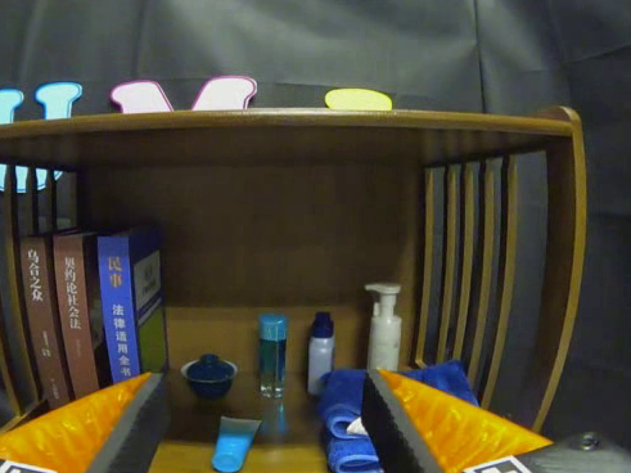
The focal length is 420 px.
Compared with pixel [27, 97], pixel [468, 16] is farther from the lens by 7 inches.
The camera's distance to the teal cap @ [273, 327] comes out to 22 inches.
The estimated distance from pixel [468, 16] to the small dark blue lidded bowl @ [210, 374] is 54 inches.
